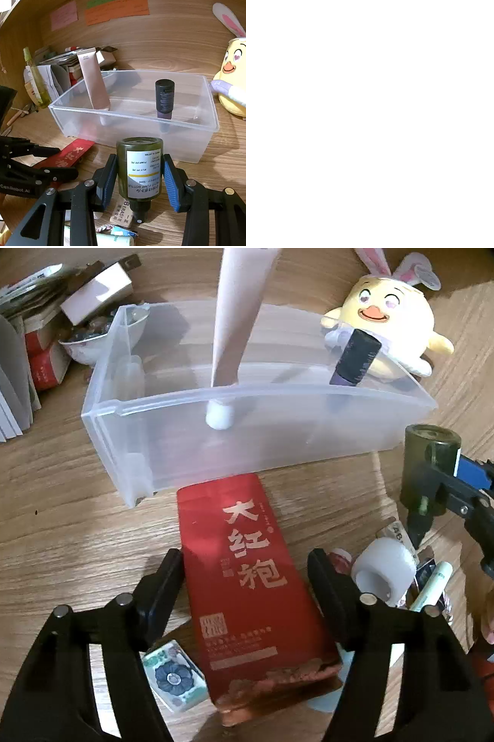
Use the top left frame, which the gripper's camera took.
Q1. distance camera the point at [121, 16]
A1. 28.7 centimetres

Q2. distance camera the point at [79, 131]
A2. 22.6 centimetres

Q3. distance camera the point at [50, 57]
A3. 42.4 centimetres

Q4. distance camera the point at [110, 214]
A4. 13.2 centimetres

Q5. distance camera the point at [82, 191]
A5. 6.9 centimetres

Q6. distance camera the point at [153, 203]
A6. 13.5 centimetres

